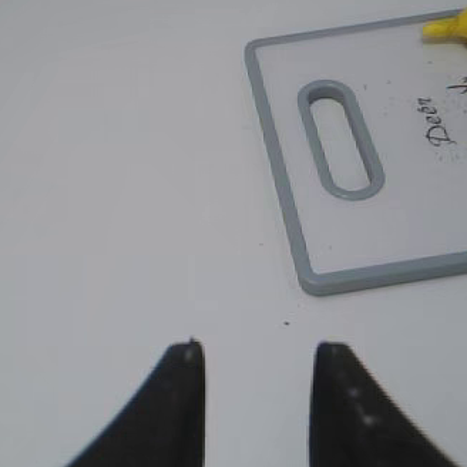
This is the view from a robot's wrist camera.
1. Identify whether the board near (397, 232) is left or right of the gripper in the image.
Right, that's it.
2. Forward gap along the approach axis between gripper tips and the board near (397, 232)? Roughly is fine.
28 cm along the approach axis.
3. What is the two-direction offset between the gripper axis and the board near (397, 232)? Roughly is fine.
It's 9 cm to the right and 8 cm down.
